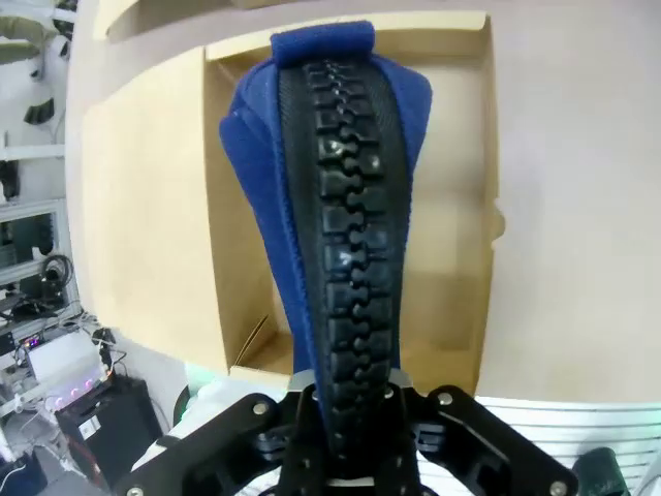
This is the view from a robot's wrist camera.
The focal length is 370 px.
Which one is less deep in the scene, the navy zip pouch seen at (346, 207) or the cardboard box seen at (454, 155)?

the navy zip pouch

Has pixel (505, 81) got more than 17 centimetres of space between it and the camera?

yes

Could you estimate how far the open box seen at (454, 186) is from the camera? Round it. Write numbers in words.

twenty-seven centimetres

